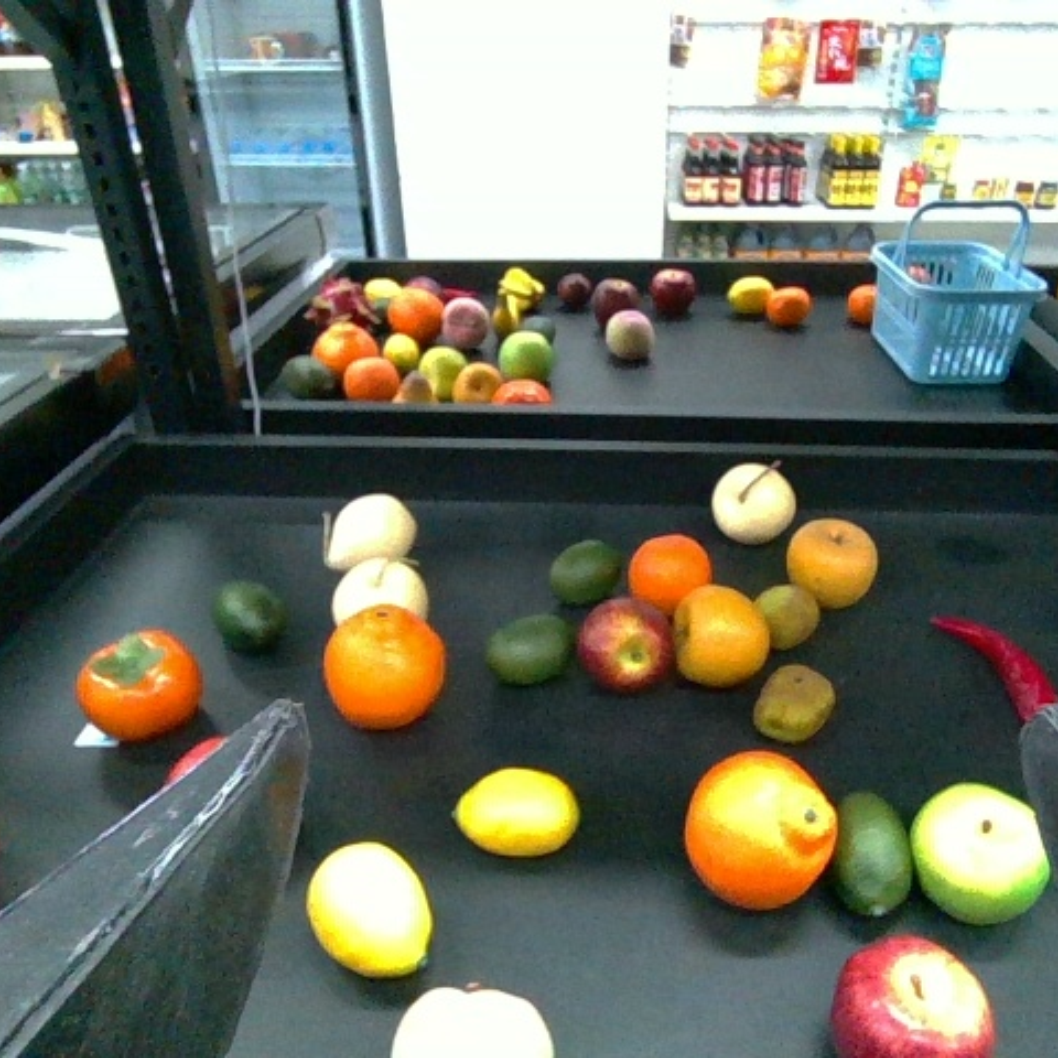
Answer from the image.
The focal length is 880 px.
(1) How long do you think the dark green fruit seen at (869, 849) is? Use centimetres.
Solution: 7.7 cm
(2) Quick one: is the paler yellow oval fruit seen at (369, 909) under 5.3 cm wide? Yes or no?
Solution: No
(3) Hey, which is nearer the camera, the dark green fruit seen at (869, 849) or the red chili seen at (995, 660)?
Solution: The dark green fruit
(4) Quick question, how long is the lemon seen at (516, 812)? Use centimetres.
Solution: 8.8 cm
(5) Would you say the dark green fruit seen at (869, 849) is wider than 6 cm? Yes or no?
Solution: No
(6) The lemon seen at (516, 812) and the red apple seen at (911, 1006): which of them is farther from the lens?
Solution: The lemon
